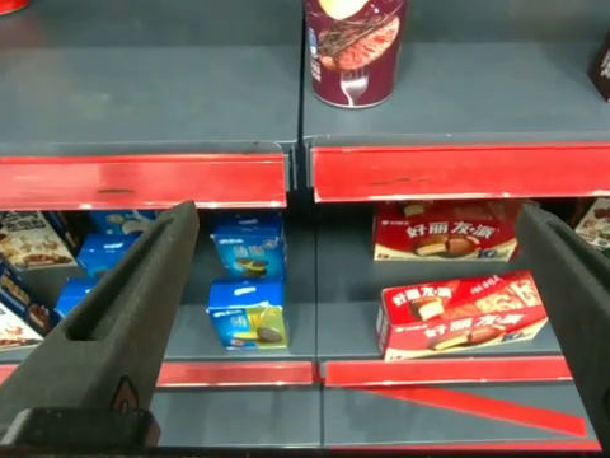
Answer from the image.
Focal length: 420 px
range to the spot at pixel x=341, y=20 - 0.267 m.
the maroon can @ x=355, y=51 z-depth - 0.278 m.
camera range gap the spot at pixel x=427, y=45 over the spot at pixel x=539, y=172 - 0.077 m.
